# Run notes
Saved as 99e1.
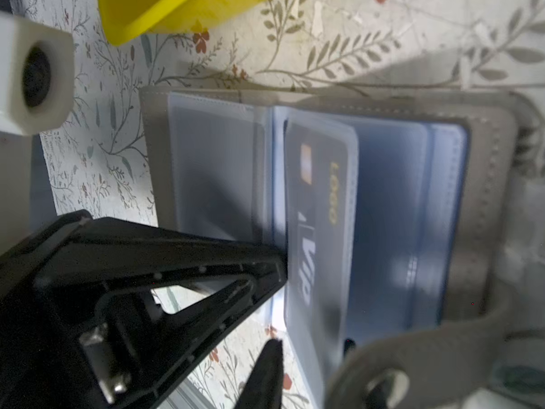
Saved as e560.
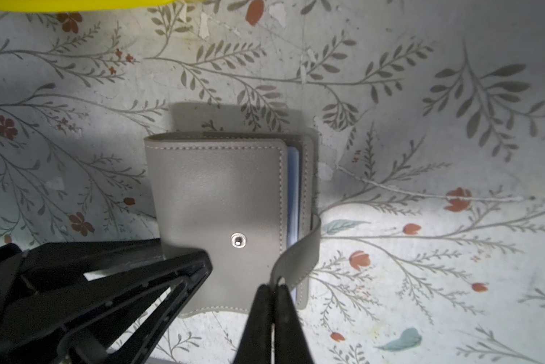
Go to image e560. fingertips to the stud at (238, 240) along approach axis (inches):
1.4
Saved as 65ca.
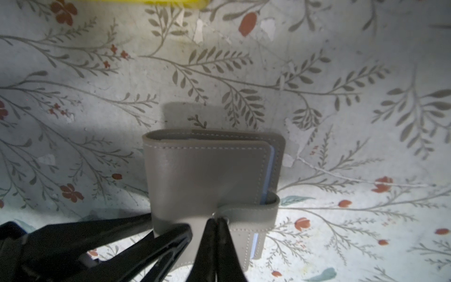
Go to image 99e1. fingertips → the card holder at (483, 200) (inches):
2.6
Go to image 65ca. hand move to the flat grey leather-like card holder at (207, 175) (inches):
0.2 left, 1.2 up, 0.4 forward
